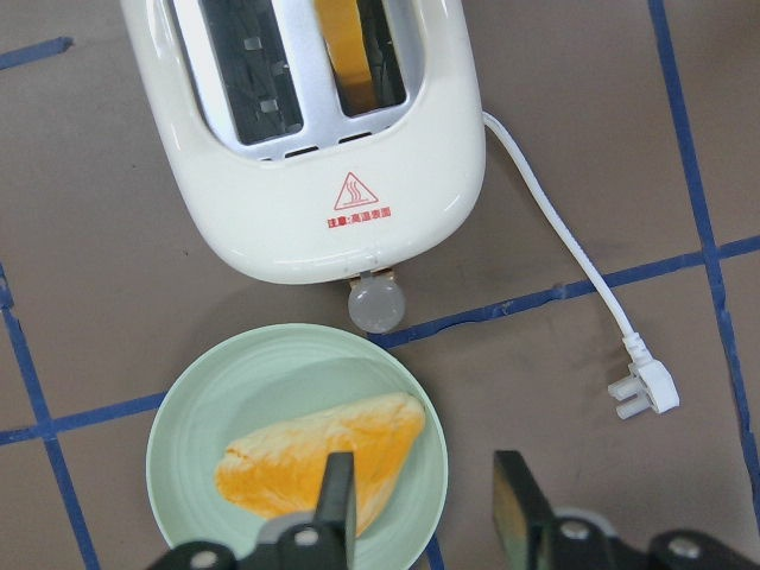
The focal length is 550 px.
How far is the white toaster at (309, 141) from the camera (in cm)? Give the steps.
Real size ≈ 12.7 cm
Opposite edges: (163, 141), (483, 141)
Size in pixels = 483 − 163 = 320 px
Distance = focal length × real size ÷ size in pixels = 550 × 12.7 ÷ 320 = 21.8 cm
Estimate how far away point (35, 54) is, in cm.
35.9
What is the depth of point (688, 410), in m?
0.387
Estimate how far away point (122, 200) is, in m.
0.368
